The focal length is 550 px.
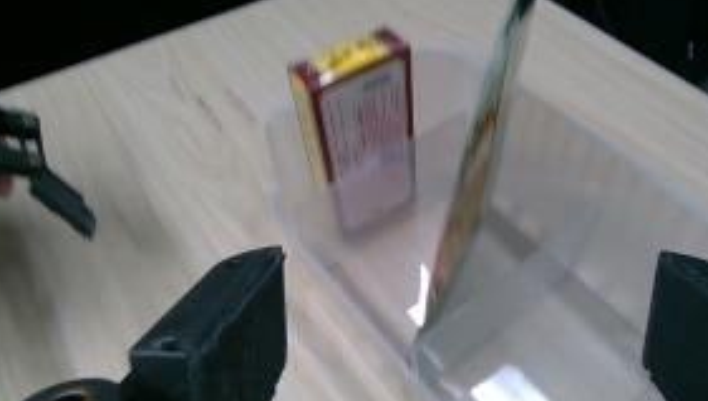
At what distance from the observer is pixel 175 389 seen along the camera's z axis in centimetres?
6.5

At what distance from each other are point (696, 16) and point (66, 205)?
146.3 centimetres

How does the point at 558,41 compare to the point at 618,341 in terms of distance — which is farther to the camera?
the point at 558,41

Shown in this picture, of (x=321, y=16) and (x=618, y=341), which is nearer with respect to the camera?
(x=618, y=341)

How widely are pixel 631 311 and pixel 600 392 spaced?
0.052m

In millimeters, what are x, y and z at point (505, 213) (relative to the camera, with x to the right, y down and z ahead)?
(101, 8, 358)

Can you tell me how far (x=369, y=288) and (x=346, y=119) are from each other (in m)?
0.106

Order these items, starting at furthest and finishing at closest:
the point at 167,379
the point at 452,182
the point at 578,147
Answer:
the point at 452,182 → the point at 578,147 → the point at 167,379

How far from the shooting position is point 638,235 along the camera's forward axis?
271 millimetres

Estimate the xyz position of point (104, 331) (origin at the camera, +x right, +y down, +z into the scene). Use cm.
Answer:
(-14.7, 7.8, 33.5)

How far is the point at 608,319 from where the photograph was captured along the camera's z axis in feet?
0.984

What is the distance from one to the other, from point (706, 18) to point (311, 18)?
1.262 meters

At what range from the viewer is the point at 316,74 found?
27.2 cm

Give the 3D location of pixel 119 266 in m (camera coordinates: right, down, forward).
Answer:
(-0.150, 0.043, 0.367)

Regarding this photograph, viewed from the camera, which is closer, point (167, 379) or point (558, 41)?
point (167, 379)

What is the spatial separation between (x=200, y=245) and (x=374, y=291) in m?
0.122

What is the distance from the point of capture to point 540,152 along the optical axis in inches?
12.21

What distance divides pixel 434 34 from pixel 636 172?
0.297 metres

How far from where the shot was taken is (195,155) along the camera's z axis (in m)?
0.431

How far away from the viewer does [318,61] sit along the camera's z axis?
27.8 cm

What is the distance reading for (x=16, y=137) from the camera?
1.045ft

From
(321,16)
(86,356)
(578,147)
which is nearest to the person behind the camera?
(578,147)

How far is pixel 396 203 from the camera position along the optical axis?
1.152ft
